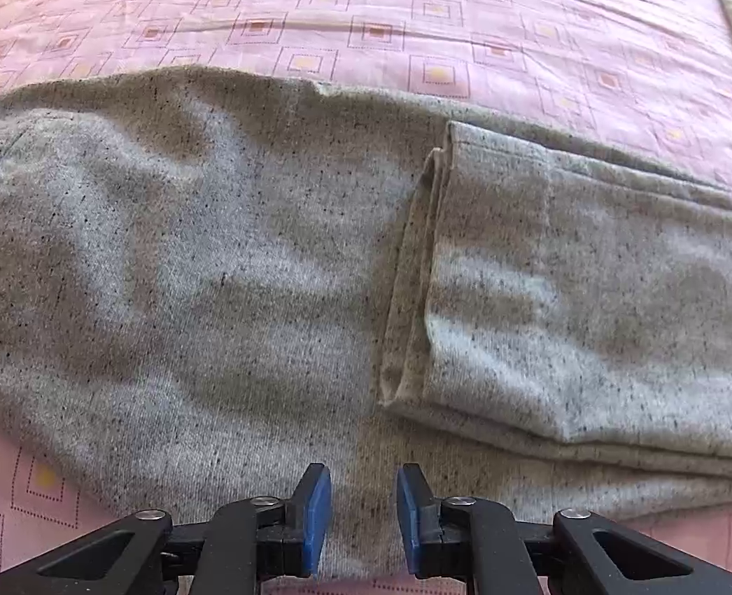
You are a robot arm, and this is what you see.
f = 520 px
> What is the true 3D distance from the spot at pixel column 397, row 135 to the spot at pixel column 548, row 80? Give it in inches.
Straight line: 5.1 in.
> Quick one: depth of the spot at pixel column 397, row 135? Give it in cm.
The depth is 25.5 cm.
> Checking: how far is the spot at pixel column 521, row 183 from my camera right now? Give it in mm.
I'd estimate 220 mm.
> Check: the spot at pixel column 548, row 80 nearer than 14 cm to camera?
no
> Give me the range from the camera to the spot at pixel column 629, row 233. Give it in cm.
It's roughly 22.8 cm from the lens.
